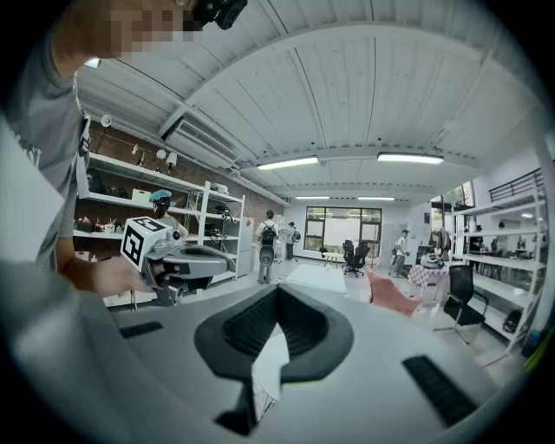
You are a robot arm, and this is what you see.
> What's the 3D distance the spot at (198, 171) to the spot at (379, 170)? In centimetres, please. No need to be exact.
393cm
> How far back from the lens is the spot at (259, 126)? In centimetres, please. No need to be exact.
169cm
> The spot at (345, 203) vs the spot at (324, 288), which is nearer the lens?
the spot at (324, 288)
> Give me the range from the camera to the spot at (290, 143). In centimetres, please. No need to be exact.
207cm
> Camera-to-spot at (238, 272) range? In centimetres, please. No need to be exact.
279cm
